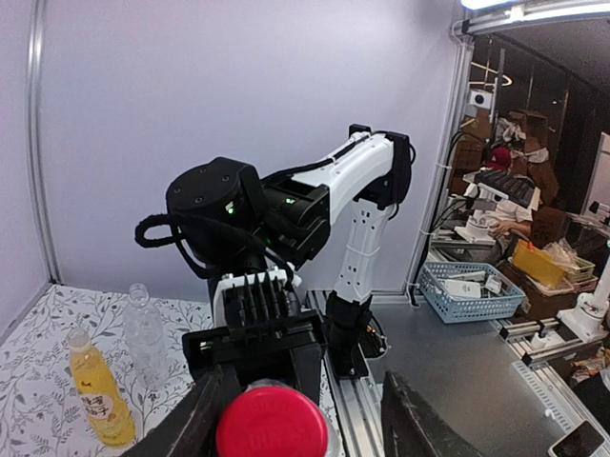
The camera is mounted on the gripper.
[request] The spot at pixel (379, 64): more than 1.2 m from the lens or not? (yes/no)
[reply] No.
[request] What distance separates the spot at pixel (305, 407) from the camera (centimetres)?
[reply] 7.9 cm.
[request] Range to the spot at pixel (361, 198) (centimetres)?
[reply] 52.5 cm.
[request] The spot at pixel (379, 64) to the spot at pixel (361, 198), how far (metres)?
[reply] 0.350 m.
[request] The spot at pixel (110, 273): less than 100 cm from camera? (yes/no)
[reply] Yes.
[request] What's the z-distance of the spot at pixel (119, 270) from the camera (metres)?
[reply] 0.763 m.
